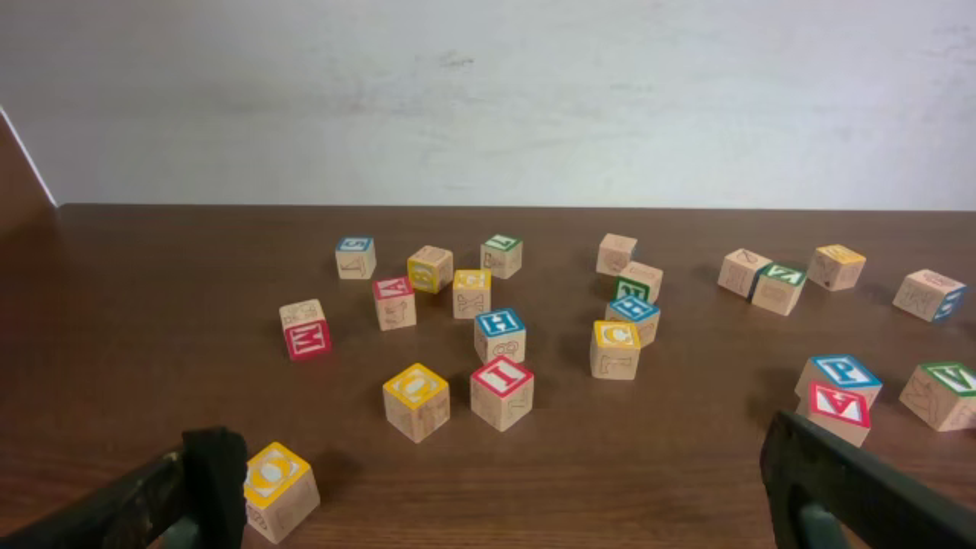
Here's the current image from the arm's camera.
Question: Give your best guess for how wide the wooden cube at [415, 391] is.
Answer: I'd say 4.2 centimetres.

